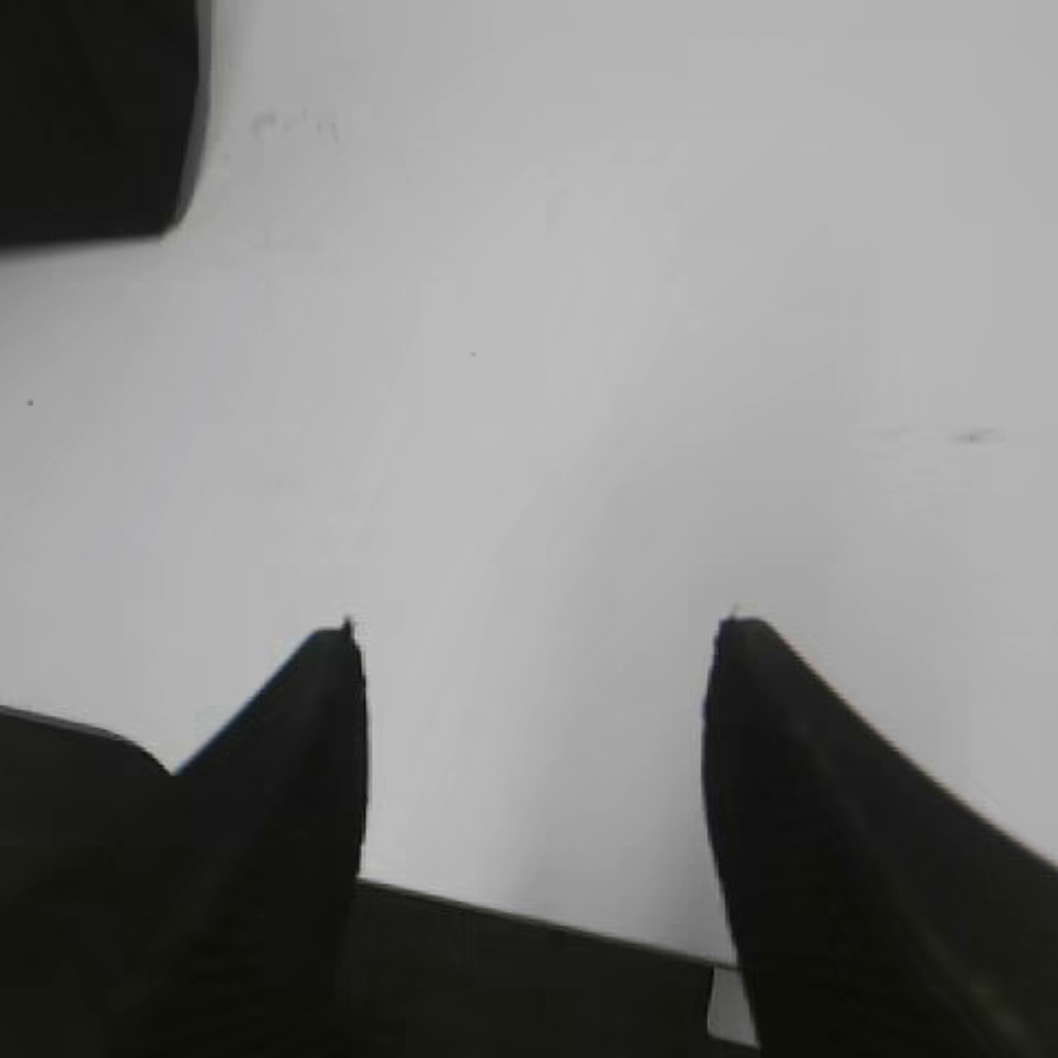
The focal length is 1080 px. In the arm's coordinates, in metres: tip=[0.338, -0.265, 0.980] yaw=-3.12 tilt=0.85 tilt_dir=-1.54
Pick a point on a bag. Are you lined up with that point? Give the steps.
Bag: at (9, 113)
Spot straight below the gripper: (543, 879)
Gap right in the image ≈ -0.166 m
Gap up in the image ≈ 0.230 m
Image right, in the arm's axes = (cos(yaw), sin(yaw)) = (cos(-3.12), sin(-3.12)) = (-1.000, -0.022)
Image up, in the arm's axes = (-sin(yaw), cos(yaw)) = (0.022, -1.000)
Move = gap right * image right + gap up * image up = -0.166 * (-1.000, -0.022) + 0.230 * (0.022, -1.000) = (0.171, -0.226) m
Target = tip + move = (0.338, -0.265) + (0.171, -0.226) = (0.509, -0.491) m
Distance to move = sqrt(0.171^2 + (-0.226)^2) = 0.283 m
Lined up (within 0.02 m)? 0.283 >= 0.02, so no
